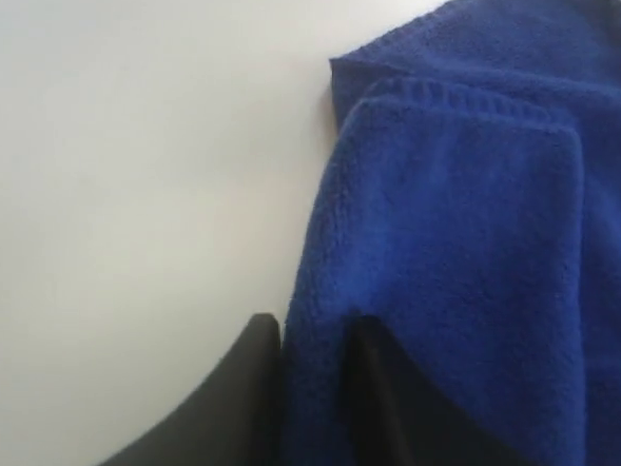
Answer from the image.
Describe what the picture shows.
Dark gripper fingers are at a folded piece of blue cloth, with more blue cloth behind it, on a plain pale surface.

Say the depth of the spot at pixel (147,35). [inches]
6.7 in.

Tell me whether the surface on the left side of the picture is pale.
Yes, the surface on the left is pale.

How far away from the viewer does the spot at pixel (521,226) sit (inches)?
5.6 in.

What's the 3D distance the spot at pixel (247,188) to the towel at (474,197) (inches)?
2.5 in.

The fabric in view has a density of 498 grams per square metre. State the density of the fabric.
498 grams per square metre

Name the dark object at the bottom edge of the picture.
It is the gripper, with its blurry dark fingers in view.

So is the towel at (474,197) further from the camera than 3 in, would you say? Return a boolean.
True

